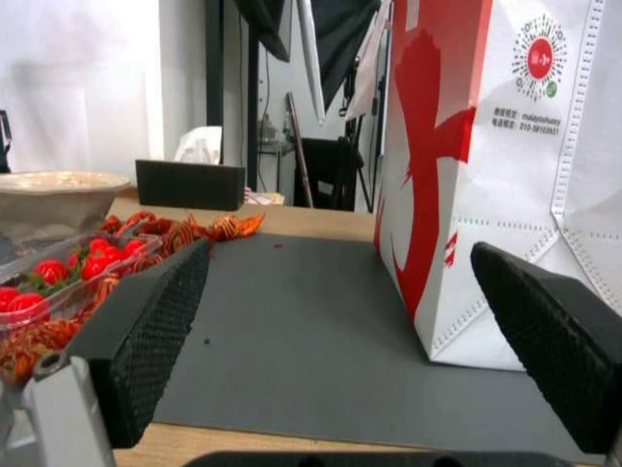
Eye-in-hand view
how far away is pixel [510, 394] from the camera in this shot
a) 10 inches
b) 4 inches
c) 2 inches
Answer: a) 10 inches
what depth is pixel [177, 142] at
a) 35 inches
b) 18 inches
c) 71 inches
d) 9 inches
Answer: a) 35 inches
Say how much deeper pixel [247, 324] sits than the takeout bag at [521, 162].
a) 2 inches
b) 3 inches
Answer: b) 3 inches
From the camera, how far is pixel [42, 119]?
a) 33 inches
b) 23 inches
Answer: a) 33 inches
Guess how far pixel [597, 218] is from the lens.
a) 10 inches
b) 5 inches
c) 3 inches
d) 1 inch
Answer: a) 10 inches
